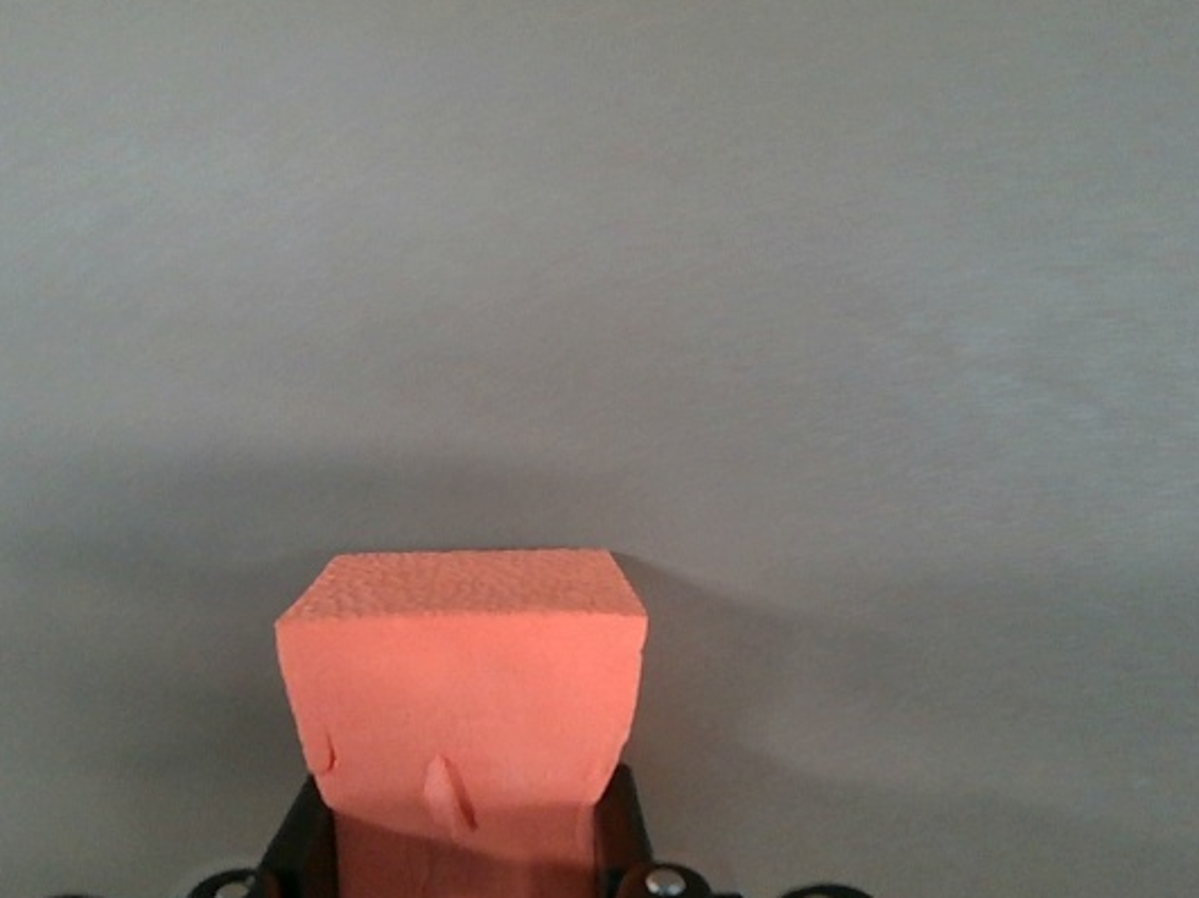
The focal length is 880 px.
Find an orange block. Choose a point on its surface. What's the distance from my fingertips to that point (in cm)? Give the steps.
Where the fingertips would meet: pixel (472, 811), depth ≈ 16.4 cm
Orange block: pixel (461, 682), depth ≈ 13.6 cm
Forward = object depth - fingertip depth = 13.6 - 16.4 = -2.8 cm
Right of the fingertips ≈ 0.0 cm
Down from the fingertips ≈ -3.0 cm
Total distance = sqrt(forward^2 + right^2 + down^2) = sqrt((-2.8)^2 + 0.0^2 + (-3.0)^2) = 4.1 cm
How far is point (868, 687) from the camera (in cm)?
17.0
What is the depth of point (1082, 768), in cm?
16.6
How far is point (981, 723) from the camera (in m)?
0.167
